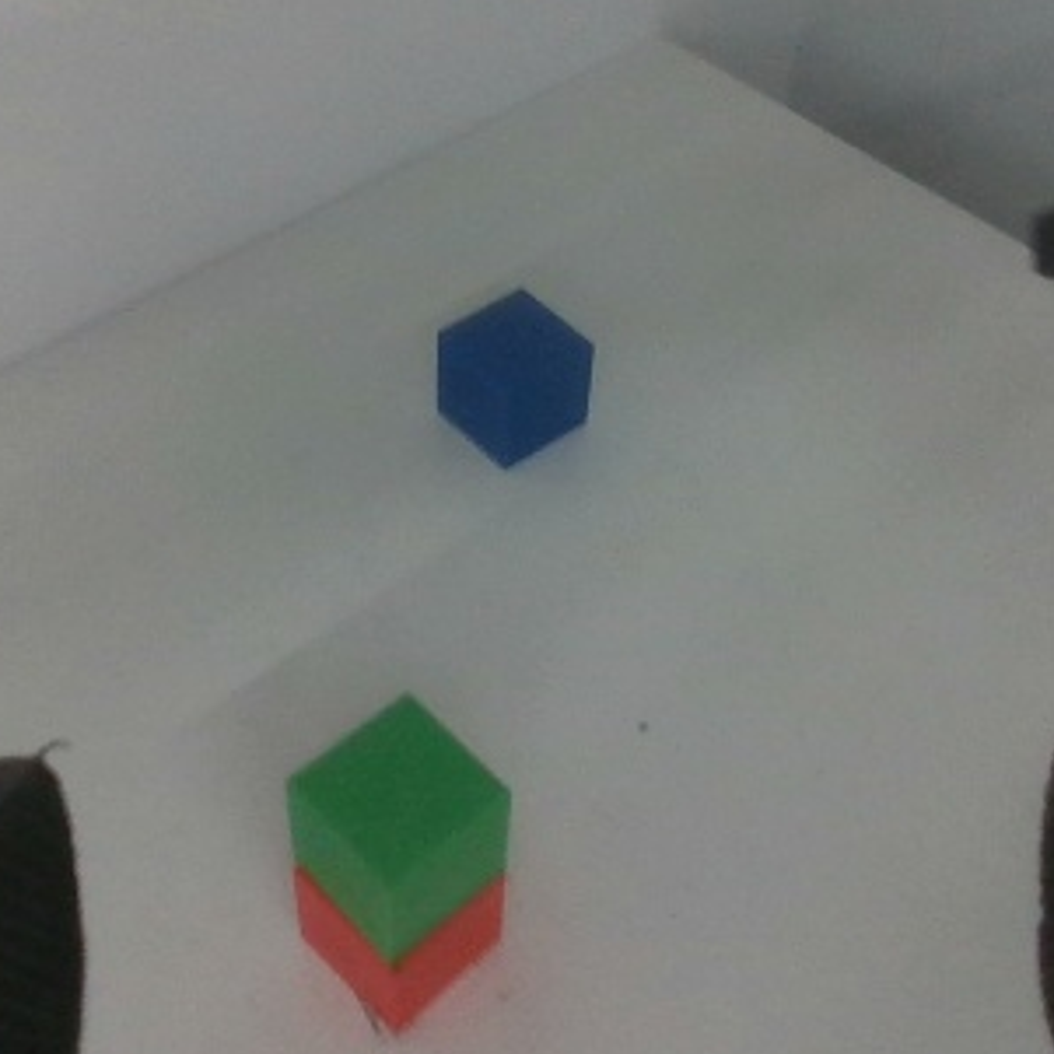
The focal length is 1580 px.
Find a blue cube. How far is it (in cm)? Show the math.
Pixel: (512, 348)
Opposite edges: (444, 418), (579, 336)
Size in pixels = sqrt((579 - 444)^2 + (418 - 336)^2) = 158 px
Actual size ≈ 7.5 cm
Depth = focal length * actual size / size in pixels = 1580 * 7.5 / 158 = 75.0 cm
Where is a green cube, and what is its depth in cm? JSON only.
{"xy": [393, 800], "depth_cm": 47.8}
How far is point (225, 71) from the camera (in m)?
0.776
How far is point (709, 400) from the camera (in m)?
0.758
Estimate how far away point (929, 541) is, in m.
0.700
